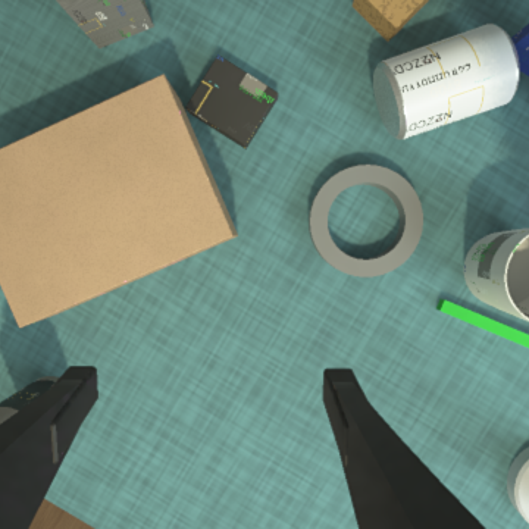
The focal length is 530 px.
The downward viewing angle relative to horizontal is 87 deg.
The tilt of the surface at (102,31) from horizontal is 90 deg.
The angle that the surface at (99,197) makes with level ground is 0 deg.
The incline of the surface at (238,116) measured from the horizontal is 0 deg.
